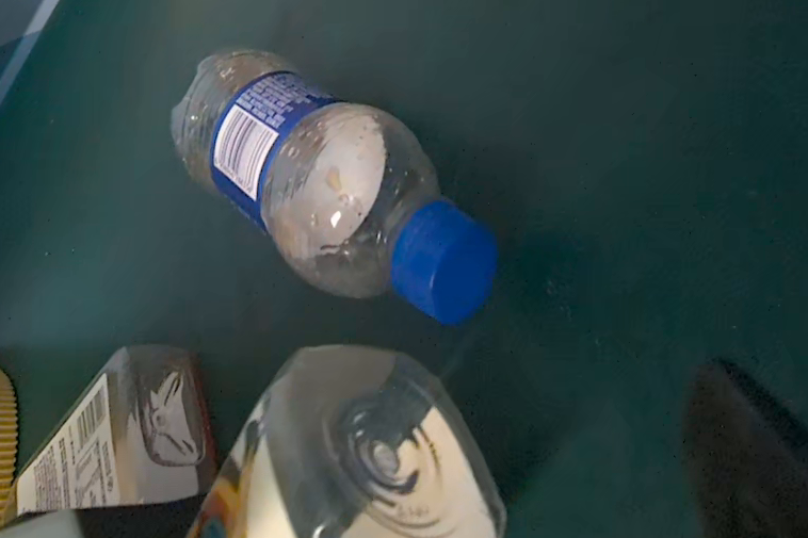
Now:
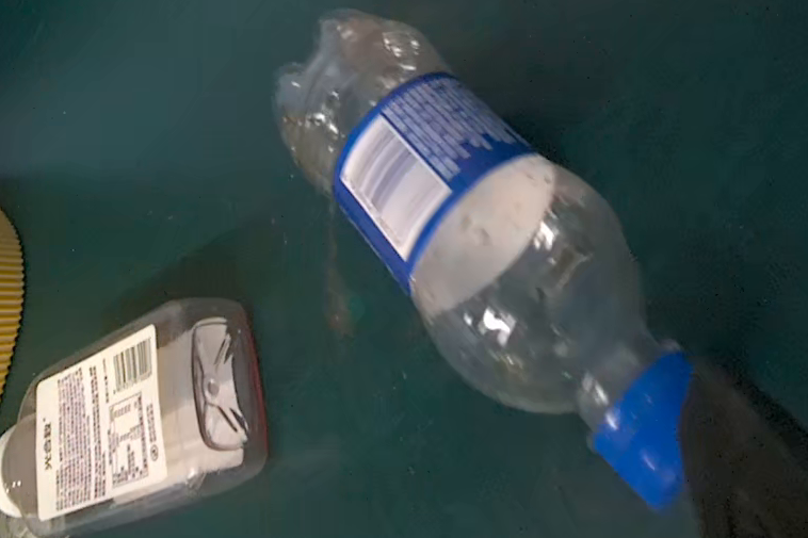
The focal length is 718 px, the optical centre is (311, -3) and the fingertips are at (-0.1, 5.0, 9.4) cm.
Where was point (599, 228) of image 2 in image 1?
[394, 137]
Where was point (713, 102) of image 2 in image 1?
[477, 41]
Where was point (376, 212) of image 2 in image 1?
[235, 174]
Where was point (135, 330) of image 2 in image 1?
[92, 387]
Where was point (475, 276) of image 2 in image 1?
[301, 189]
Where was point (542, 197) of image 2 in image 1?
[342, 120]
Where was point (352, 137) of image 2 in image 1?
[217, 128]
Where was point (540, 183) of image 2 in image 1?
[345, 115]
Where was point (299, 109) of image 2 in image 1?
[186, 128]
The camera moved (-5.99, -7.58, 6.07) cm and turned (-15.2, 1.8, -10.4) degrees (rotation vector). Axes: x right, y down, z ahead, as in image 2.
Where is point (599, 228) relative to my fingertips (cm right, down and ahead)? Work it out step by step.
In image 1: (394, 137)
Lens distortion: small
Corrected for the turn = (394, 137) rotated by (15.2, -1.8, 10.4) degrees = (361, -44)
Shift in y = -44 − 228 = -272 px
Pixels from centre = -44 − (-3) = -41 px
Depth = (focal length × move down − pixels from centre × move ahead) ÷ shift = (718 × (-7.58) − (-41) × 6.07) ÷ (-272) = (-5442.44 − (-248.87)) ÷ (-272) = -5193.57 ÷ (-272) = 19.1 cm
Right of the camera ≈ 7.7 cm
Down from the camera ≈ 5.8 cm
From the fingertips = (right, down, depth) − fingertips = (7.7, 5.8, 19.1) − (-0.1, 5.0, 9.4) = (7.8, 0.8, 9.7) cm
Between the fingers? no
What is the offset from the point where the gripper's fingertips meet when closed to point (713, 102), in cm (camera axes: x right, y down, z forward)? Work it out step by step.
In image 1: (477, 41)
Lens distortion: small
Corrected for the turn = (477, 41) rotated by (15.2, -1.8, 10.4) degrees = (462, -122)
Shift in x = 462 − 713 = -251 px
Pixels from centre = 462 − 311 = 151 px
Depth = (focal length × move right − pixels from centre × move ahead) ÷ shift = (718 × (-5.99) − 151 × 6.07) ÷ (-251) = (-4300.82 − 916.57) ÷ (-251) = -5217.39 ÷ (-251) = 20.8 cm
Right of the camera ≈ 11.7 cm
Down from the camera ≈ 2.9 cm
From the fingertips = (right, down, depth) − fingertips = (11.7, 2.9, 20.8) − (-0.1, 5.0, 9.4) = (11.8, -2.1, 11.4) cm
Between the fingers? no
